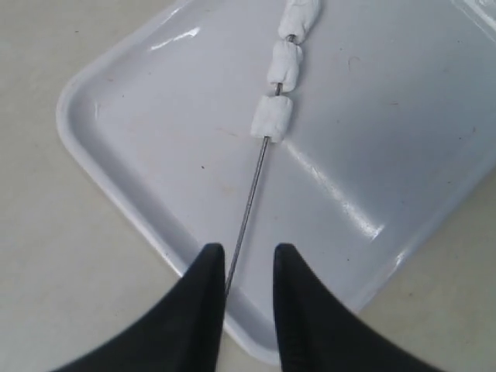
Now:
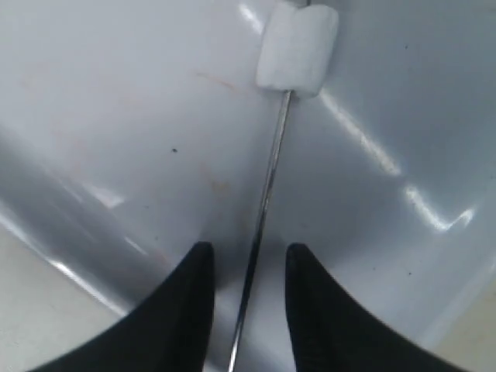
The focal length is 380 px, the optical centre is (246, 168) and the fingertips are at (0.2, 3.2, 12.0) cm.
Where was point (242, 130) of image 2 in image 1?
[238, 159]
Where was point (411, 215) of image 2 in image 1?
[346, 221]
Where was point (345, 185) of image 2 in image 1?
[299, 197]
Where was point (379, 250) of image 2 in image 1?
[322, 242]
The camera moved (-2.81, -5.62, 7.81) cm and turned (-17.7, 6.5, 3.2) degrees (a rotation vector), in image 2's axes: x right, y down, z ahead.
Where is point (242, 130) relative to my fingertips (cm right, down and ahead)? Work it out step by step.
In image 1: (238, 159)
Lens distortion: small
With the camera's turn undone = (238, 159) rotated by (17.7, -6.5, -3.2) degrees = (189, 38)
Shift in y = 38 - 130 = -92 px
Pixels from centre = 38 - 168 = -130 px
Depth = (focal length * move down - pixels from centre * move ahead) / shift = (380 * (-5.62) - (-130) * 7.81) / (-92) = (-2135.6 - (-1015.3)) / (-92) = -1120.3 / (-92) = 12.2 cm
Right of the camera = (x - centre x) * depth / focal length = (242 - 246) * 12.2 / 380 = -0.1 cm
Down from the camera = (y - centre y) * depth / focal length = (130 - 168) * 12.2 / 380 = -1.2 cm
Offset = (right, down, depth) - fingertips = (-0.1, -1.2, 12.2) - (0.2, 3.2, 12.0) = (-0.3, -4.4, 0.2) cm
Would closing now pinch that exact spot? no
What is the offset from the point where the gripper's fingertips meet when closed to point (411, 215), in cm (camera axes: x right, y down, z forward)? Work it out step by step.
In image 1: (346, 221)
Lens distortion: small
With the camera's turn undone = (346, 221) rotated by (17.7, -6.5, -3.2) degrees = (301, 98)
Shift in y = 98 - 215 = -117 px
Pixels from centre = 98 - 168 = -70 px
Depth = (focal length * move down - pixels from centre * move ahead) / shift = (380 * (-5.62) - (-70) * 7.81) / (-117) = (-2135.6 - (-546.7)) / (-117) = -1588.9 / (-117) = 13.6 cm
Right of the camera = (x - centre x) * depth / focal length = (411 - 246) * 13.6 / 380 = 5.9 cm
Down from the camera = (y - centre y) * depth / focal length = (215 - 168) * 13.6 / 380 = 1.7 cm
Offset = (right, down, depth) - fingertips = (5.9, 1.7, 13.6) - (0.2, 3.2, 12.0) = (5.7, -1.5, 1.6) cm
Would closing now pinch that exact spot? no
